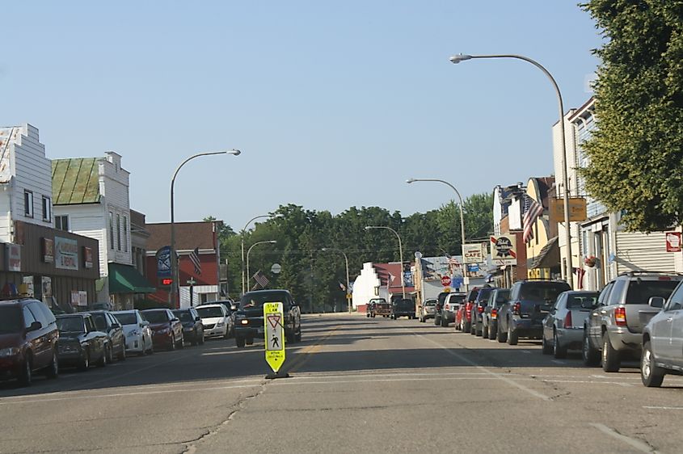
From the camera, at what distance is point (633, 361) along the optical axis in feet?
69.8

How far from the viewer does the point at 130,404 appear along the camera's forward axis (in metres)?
16.4

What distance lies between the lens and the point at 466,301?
44406 mm

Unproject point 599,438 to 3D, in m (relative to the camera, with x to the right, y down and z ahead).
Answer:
(2.56, 2.10, 10.70)

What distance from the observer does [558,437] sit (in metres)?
10.8

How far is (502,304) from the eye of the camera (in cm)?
3450

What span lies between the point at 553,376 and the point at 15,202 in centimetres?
3266

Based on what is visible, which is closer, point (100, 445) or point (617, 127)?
point (100, 445)

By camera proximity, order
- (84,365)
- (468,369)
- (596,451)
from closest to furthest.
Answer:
1. (596,451)
2. (468,369)
3. (84,365)

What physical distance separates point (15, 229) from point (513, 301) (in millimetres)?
21386

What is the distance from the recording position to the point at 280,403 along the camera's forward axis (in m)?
15.2

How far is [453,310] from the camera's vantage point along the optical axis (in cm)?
5316

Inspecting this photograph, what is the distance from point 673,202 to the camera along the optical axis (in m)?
22.2

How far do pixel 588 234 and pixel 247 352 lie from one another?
24.9m

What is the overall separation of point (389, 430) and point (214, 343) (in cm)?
3222

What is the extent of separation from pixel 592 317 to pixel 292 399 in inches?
302

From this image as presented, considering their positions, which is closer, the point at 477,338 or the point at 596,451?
the point at 596,451

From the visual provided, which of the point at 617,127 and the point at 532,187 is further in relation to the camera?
the point at 532,187

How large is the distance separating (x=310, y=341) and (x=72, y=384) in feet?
53.0

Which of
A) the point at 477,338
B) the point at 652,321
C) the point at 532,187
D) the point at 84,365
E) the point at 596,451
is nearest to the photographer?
the point at 596,451

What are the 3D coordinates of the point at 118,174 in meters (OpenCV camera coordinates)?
(-13.04, -3.05, 63.09)

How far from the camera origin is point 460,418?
41.9 feet

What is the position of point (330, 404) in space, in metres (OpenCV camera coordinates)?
(-0.14, 2.44, 14.84)
